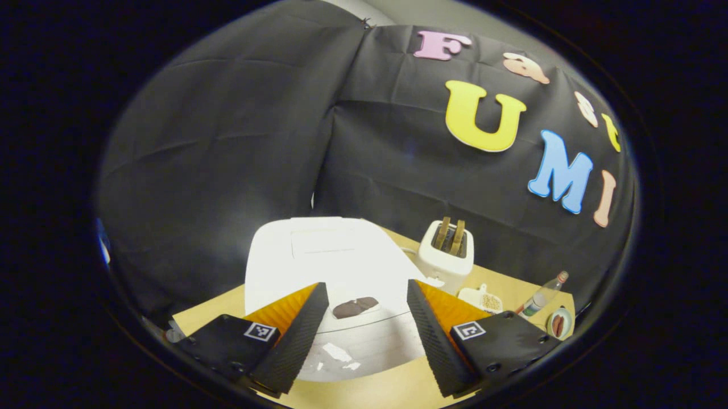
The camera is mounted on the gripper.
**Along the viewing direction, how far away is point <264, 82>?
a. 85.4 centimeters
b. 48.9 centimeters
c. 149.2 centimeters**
b.

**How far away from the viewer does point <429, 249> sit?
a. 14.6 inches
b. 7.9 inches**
a.

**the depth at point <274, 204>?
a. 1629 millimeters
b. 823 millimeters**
b.

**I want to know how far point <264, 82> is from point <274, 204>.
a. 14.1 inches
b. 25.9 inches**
b.

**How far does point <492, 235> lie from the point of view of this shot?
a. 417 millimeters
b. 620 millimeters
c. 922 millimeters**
b.

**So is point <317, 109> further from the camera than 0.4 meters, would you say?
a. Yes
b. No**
a.

